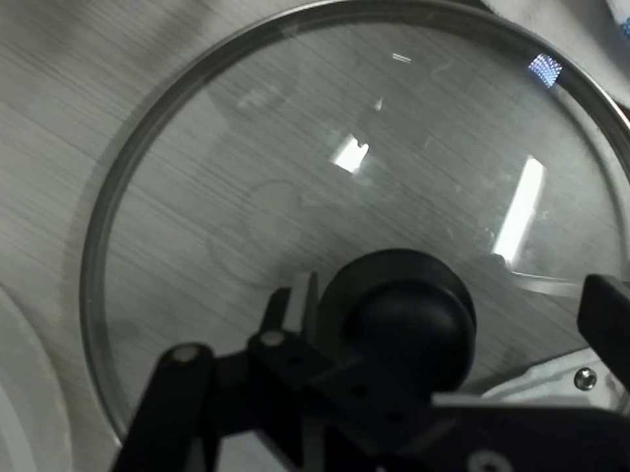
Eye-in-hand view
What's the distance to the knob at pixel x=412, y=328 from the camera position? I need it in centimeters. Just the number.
14.9
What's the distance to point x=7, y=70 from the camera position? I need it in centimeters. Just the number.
19.9
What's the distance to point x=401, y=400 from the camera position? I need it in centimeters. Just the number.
8.8
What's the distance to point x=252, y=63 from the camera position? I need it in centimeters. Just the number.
19.6
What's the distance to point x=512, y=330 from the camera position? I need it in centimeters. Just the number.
20.8
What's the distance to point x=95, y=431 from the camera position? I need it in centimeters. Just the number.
21.8
